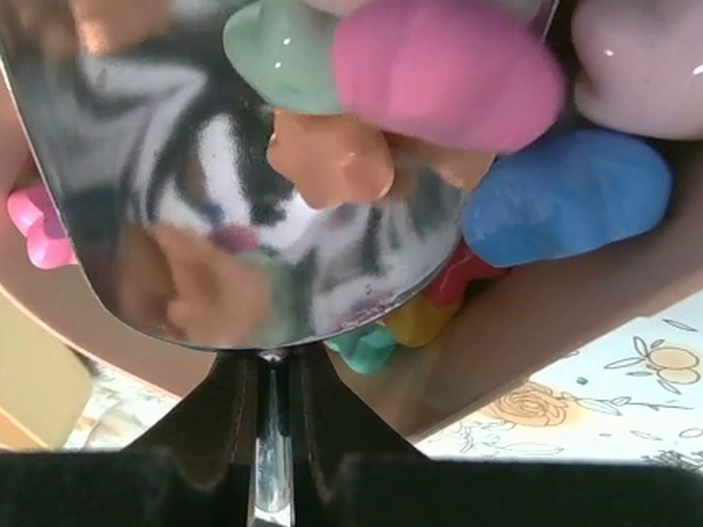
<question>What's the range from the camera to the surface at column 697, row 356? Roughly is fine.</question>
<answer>The depth of the surface at column 697, row 356 is 6 inches.</answer>
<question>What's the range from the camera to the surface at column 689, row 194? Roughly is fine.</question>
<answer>The depth of the surface at column 689, row 194 is 3 inches.</answer>
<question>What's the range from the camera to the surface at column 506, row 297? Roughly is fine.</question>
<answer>The depth of the surface at column 506, row 297 is 5 inches.</answer>
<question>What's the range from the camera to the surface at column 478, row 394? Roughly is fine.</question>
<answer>The depth of the surface at column 478, row 394 is 4 inches.</answer>
